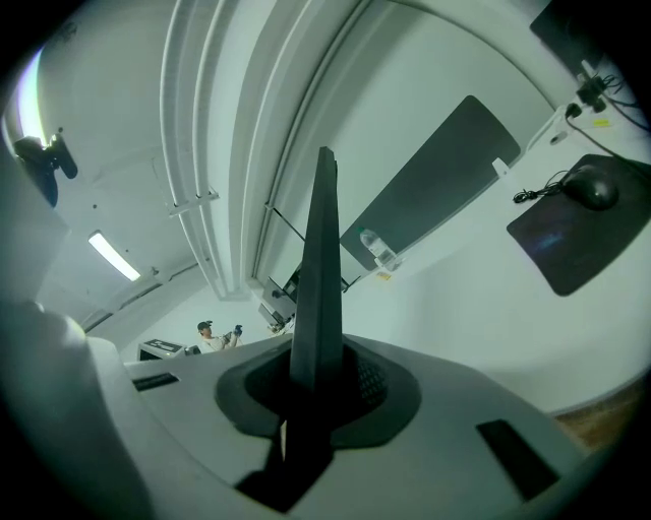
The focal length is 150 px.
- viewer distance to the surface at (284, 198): 1.29 metres
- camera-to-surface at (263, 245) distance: 1.95 metres
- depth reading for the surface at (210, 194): 1.06 metres
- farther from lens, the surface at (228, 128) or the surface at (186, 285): the surface at (186, 285)
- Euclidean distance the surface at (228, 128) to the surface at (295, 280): 1.69 metres
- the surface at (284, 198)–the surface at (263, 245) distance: 0.88 metres
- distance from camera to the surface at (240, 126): 0.77 metres
